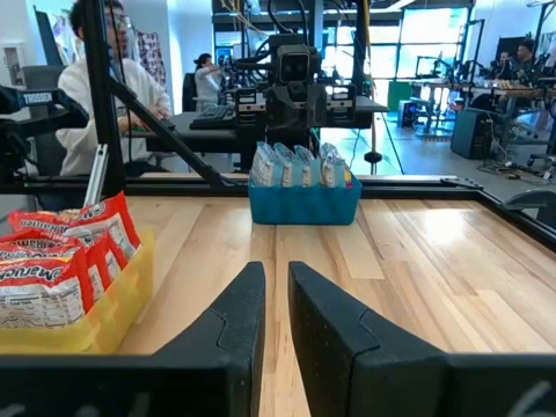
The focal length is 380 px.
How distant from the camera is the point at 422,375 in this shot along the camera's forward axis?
0.04 metres

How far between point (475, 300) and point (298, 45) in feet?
1.38

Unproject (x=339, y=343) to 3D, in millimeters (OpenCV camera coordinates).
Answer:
(11, 24, 67)

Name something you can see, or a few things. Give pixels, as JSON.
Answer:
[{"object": "person", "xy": [141, 94]}]

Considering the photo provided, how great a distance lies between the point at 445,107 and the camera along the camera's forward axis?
4.96 metres

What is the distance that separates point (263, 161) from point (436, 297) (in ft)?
1.04

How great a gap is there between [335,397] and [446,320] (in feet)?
1.21

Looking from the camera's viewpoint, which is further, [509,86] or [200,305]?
[509,86]

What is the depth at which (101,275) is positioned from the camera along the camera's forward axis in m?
0.30

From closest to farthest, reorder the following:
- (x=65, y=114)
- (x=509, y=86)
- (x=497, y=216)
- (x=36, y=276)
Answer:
(x=36, y=276) → (x=497, y=216) → (x=65, y=114) → (x=509, y=86)

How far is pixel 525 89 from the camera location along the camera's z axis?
12.906 feet

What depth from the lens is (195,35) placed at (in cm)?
437.5

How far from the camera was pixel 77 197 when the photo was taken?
30.13 inches

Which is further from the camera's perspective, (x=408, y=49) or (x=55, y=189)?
(x=408, y=49)

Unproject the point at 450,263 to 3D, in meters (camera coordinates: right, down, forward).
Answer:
(0.224, 0.072, 0.511)

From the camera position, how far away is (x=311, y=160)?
0.61 meters

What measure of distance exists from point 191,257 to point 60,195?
44.4 centimetres

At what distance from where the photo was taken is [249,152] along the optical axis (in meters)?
1.11
